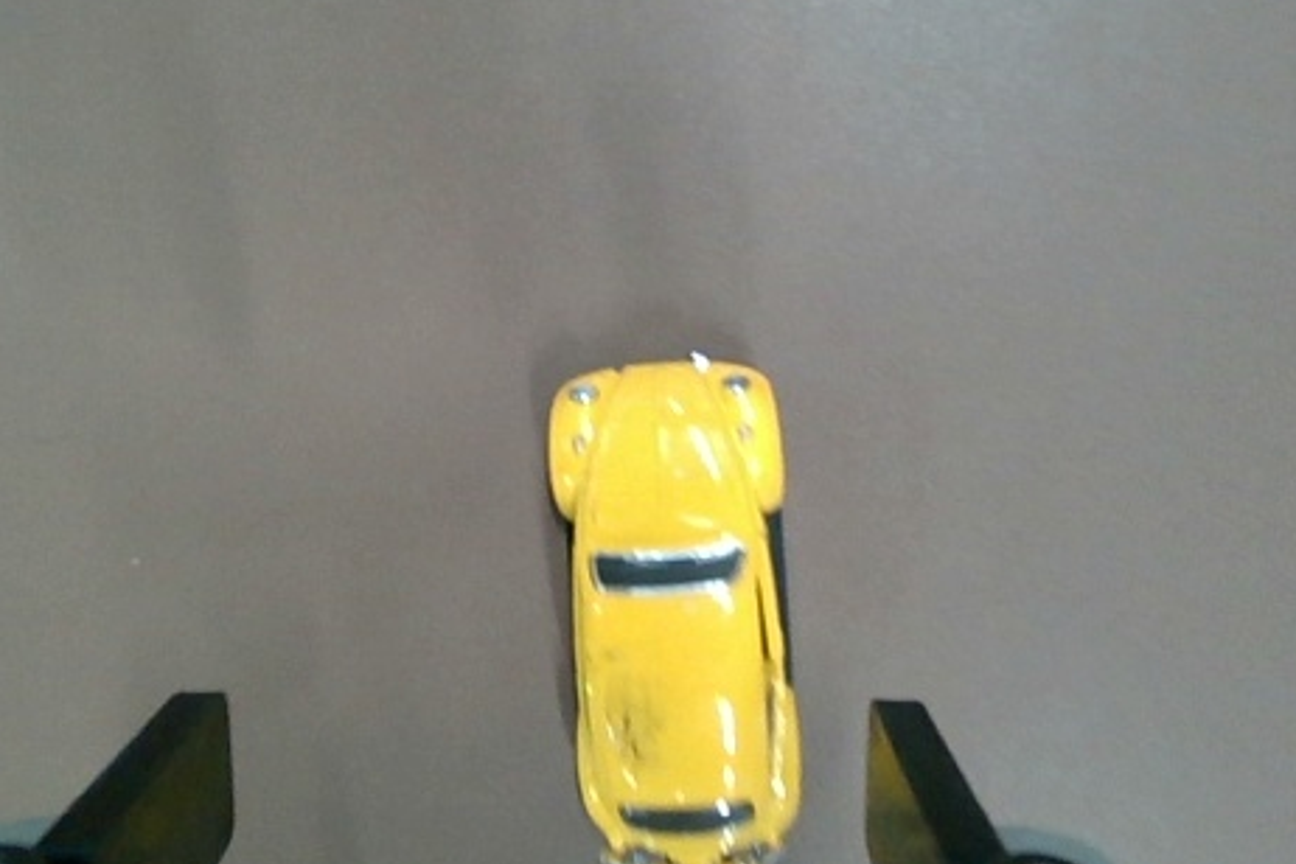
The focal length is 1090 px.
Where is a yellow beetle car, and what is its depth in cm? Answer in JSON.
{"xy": [663, 450], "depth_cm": 20.2}
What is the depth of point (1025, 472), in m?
0.227
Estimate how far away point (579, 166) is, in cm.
22.9
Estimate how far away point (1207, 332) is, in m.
0.223
